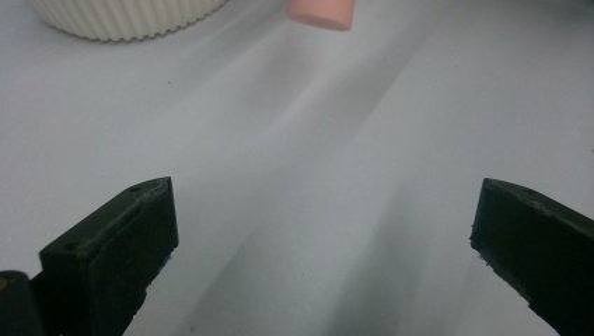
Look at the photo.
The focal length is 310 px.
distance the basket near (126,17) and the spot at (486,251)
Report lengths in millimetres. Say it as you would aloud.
two hundred eleven millimetres
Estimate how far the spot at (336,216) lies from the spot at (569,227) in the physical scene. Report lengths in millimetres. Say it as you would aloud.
eighty-four millimetres
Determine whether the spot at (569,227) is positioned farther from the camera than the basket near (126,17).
no
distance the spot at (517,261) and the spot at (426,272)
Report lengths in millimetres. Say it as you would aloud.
fifty-five millimetres
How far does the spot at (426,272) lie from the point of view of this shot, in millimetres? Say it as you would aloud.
one hundred twenty-six millimetres
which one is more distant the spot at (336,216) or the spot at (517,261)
the spot at (336,216)
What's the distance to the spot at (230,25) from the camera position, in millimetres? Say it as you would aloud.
two hundred fifteen millimetres
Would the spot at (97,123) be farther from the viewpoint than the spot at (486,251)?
yes
